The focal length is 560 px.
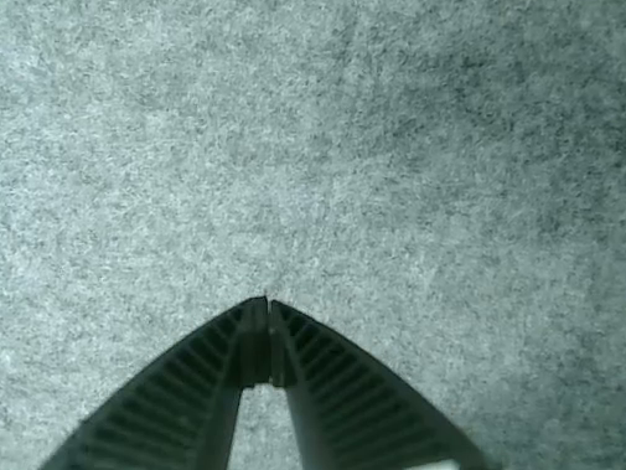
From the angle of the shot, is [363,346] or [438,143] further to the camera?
[363,346]

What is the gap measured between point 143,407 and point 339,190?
12.0cm

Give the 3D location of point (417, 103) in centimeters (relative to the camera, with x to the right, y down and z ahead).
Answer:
(3.6, -4.5, 19.2)

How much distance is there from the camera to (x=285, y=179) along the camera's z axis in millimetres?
200

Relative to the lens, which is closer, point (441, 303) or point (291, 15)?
point (291, 15)

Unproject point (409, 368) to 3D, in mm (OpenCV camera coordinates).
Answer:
(37, 51, 218)

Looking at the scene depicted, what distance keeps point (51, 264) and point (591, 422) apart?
0.714 feet

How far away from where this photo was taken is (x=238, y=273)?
0.692ft

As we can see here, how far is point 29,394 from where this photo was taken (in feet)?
0.75

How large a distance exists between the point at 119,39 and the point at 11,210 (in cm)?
7.7

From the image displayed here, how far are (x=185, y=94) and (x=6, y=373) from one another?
137 millimetres

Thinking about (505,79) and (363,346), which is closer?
(505,79)

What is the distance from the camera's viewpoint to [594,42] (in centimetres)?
18.5

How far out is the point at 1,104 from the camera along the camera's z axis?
7.81 inches

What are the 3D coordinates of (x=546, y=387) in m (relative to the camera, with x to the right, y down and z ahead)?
(0.089, 0.058, 0.219)

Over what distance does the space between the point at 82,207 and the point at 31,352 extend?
0.216ft

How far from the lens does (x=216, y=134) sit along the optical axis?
0.20 metres

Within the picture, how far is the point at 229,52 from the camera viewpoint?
0.19 metres

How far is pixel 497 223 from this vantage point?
7.95 inches

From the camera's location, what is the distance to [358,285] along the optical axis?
0.689 ft
